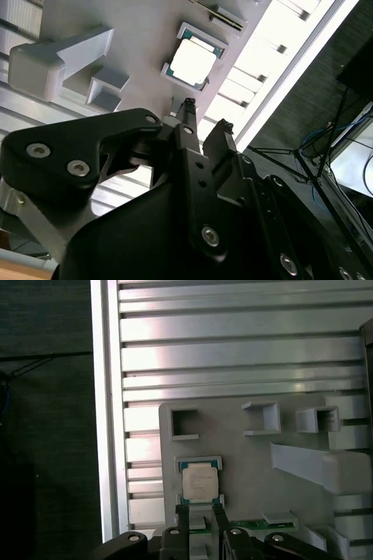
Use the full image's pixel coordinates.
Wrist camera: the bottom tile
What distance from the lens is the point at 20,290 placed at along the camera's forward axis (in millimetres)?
1189

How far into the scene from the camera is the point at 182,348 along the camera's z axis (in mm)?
317

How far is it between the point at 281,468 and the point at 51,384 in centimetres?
119.8

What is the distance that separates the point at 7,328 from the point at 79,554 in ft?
3.818

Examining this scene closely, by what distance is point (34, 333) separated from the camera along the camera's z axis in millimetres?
1181

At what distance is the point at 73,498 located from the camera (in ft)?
3.711

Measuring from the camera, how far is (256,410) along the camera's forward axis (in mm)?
307

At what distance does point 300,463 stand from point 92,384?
3.645 feet

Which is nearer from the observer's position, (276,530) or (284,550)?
(284,550)

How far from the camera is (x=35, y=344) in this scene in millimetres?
1178

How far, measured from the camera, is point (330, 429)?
0.911 ft

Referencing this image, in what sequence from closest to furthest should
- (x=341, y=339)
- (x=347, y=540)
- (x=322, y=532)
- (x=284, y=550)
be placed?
(x=284, y=550), (x=347, y=540), (x=322, y=532), (x=341, y=339)

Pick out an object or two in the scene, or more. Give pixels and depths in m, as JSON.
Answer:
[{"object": "cpu", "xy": [200, 483], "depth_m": 0.288}, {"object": "long green memory stick", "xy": [253, 522], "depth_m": 0.295}]

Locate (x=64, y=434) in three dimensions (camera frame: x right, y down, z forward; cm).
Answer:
(-59.1, 7.0, 115.0)

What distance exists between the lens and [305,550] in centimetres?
9.9

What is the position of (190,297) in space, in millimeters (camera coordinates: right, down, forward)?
(5, -164, 321)

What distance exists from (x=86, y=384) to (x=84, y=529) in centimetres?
69.2

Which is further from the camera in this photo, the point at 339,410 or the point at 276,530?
the point at 339,410
